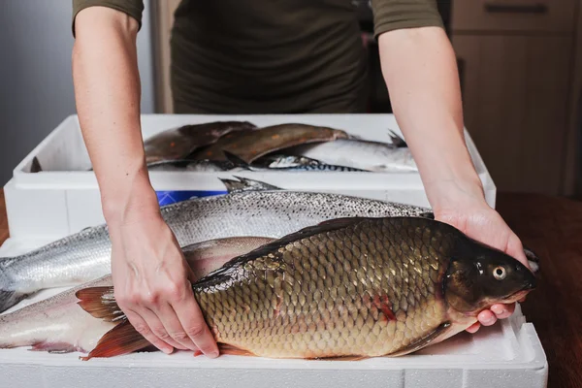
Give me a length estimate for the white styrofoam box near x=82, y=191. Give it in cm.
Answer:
58 centimetres.
